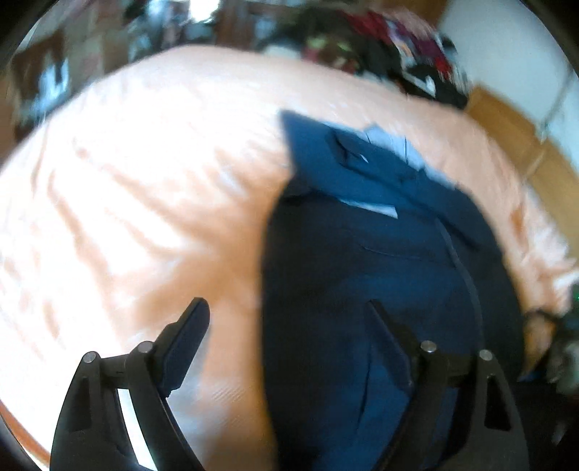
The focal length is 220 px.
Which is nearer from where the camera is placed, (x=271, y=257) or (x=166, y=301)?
(x=166, y=301)

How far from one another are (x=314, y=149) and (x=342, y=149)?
49mm

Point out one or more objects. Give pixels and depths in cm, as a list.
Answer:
- peach bedsheet [145,181]: 18.1 cm
- navy blue garment [380,254]: 21.0 cm

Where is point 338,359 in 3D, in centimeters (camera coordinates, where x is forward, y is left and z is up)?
(13.6, -3.4, -8.2)

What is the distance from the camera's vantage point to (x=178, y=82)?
35.9cm

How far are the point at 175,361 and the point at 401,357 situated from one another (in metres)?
0.081

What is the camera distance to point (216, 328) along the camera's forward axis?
0.132 m

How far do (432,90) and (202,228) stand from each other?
1.714 m

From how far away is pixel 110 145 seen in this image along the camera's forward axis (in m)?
0.193

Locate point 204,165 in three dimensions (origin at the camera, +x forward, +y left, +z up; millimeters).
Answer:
(220, 91, 82)

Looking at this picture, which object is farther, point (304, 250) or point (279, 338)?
point (304, 250)

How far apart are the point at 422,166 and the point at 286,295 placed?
421 millimetres

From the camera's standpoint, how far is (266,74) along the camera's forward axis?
539 mm

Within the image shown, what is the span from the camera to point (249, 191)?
0.216 metres

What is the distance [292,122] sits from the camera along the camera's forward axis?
340 millimetres

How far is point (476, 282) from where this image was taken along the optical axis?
233mm

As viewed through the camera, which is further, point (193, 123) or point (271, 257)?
point (193, 123)

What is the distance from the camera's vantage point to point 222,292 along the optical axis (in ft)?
0.485
